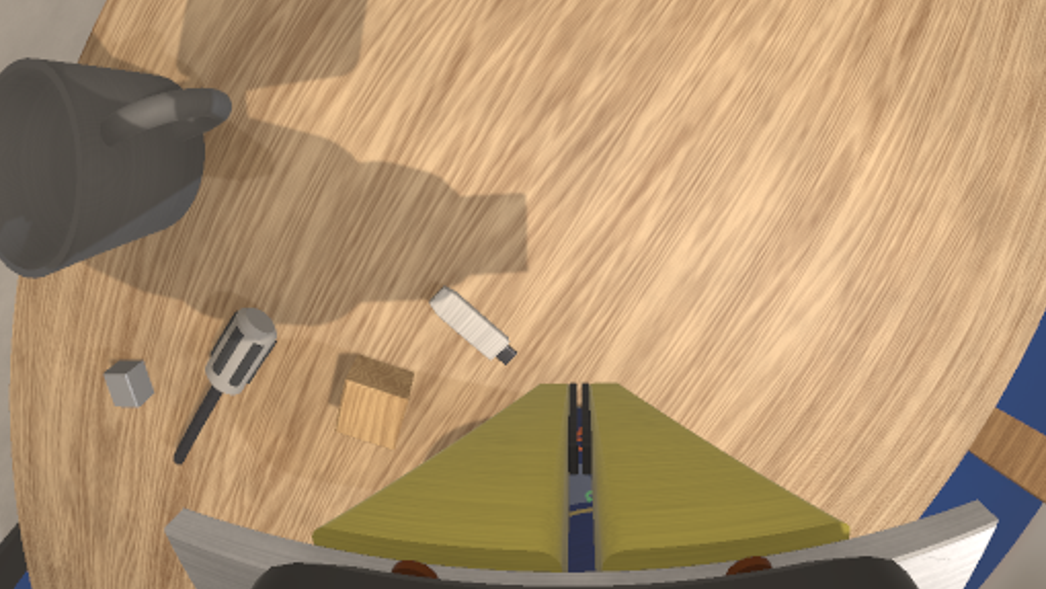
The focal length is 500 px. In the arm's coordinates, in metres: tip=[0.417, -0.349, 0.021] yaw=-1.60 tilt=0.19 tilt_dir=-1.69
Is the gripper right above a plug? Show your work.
Plug: at (472, 325)
Spot straight below the gripper: (529, 270)
Error right in the picture ~ -0.025 m
Error up in the picture ~ -0.022 m
Picture right, in the arm's axes = (cos(yaw), sin(yaw)) = (cos(-1.60), sin(-1.60)) = (-0.029, -1.000)
Picture up, in the arm's axes = (-sin(yaw), cos(yaw)) = (1.000, -0.029)
Move = error right * picture right + error up * picture up = -0.025 * (-0.029, -1.000) + (-0.022) * (1.000, -0.029) = (-0.021, 0.026) m
New position = tip + move = (0.417, -0.349) + (-0.021, 0.026) = (0.396, -0.323) m
Length of the move = sqrt((-0.021)**2 + 0.026**2) = 0.033 m
Lined up (within 0.02 m)? 0.033 >= 0.02, so no
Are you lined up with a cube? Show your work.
Cube: at (374, 401)
Spot straight below the gripper: (529, 270)
Error right in the picture ~ -0.069 m
Error up in the picture ~ -0.045 m
Picture right, in the arm's axes = (cos(yaw), sin(yaw)) = (cos(-1.60), sin(-1.60)) = (-0.029, -1.000)
Picture up, in the arm's axes = (-sin(yaw), cos(yaw)) = (1.000, -0.029)
Move = error right * picture right + error up * picture up = -0.069 * (-0.029, -1.000) + (-0.045) * (1.000, -0.029) = (-0.043, 0.070) m
New position = tip + move = (0.417, -0.349) + (-0.043, 0.070) = (0.374, -0.279) m
Length of the move = sqrt((-0.043)**2 + 0.070**2) = 0.082 m
Lined up (within 0.02 m)? 0.082 >= 0.02, so no
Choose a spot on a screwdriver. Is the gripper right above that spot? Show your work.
Screwdriver: at (230, 366)
Spot straight below the gripper: (529, 270)
Error right in the picture ~ -0.136 m
Error up in the picture ~ -0.033 m
Picture right, in the arm's axes = (cos(yaw), sin(yaw)) = (cos(-1.60), sin(-1.60)) = (-0.029, -1.000)
Picture up, in the arm's axes = (-sin(yaw), cos(yaw)) = (1.000, -0.029)
Move = error right * picture right + error up * picture up = -0.136 * (-0.029, -1.000) + (-0.033) * (1.000, -0.029) = (-0.029, 0.137) m
New position = tip + move = (0.417, -0.349) + (-0.029, 0.137) = (0.388, -0.212) m
Length of the move = sqrt((-0.029)**2 + 0.137**2) = 0.140 m
Lined up (within 0.02 m)? 0.140 >= 0.02, so no
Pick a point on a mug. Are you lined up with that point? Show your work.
Mug: at (107, 169)
Spot straight below the gripper: (529, 270)
Error right in the picture ~ -0.147 m
Error up in the picture ~ 0.056 m
Picture right, in the arm's axes = (cos(yaw), sin(yaw)) = (cos(-1.60), sin(-1.60)) = (-0.029, -1.000)
Picture up, in the arm's axes = (-sin(yaw), cos(yaw)) = (1.000, -0.029)
Move = error right * picture right + error up * picture up = -0.147 * (-0.029, -1.000) + 0.056 * (1.000, -0.029) = (0.060, 0.145) m
New position = tip + move = (0.417, -0.349) + (0.060, 0.145) = (0.477, -0.204) m
Length of the move = sqrt(0.060**2 + 0.145**2) = 0.157 m
Lined up (within 0.02 m)? 0.157 >= 0.02, so no
